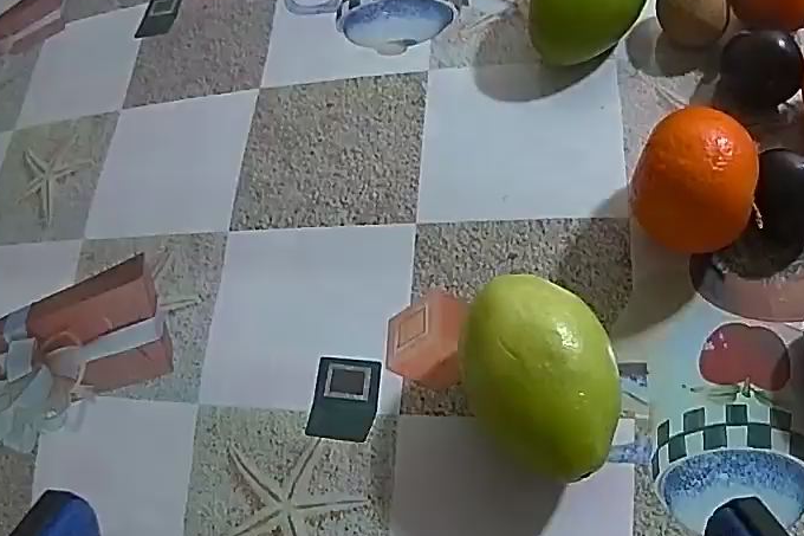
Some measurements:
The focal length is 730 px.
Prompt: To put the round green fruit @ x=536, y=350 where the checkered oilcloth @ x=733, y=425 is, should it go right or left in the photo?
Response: right

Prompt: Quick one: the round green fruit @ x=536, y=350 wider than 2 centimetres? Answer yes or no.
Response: Yes

